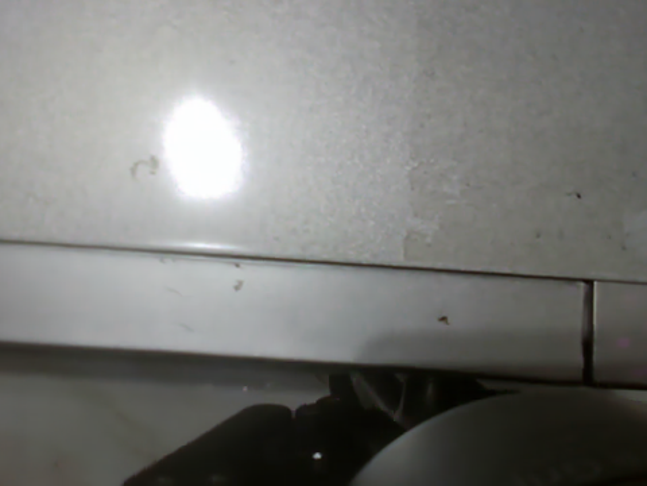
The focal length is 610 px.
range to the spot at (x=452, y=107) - 145 mm
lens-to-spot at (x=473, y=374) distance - 144 mm
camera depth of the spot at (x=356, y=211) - 142 mm
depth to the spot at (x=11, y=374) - 392 mm
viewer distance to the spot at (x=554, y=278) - 145 mm
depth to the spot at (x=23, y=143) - 139 mm
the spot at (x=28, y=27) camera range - 141 mm
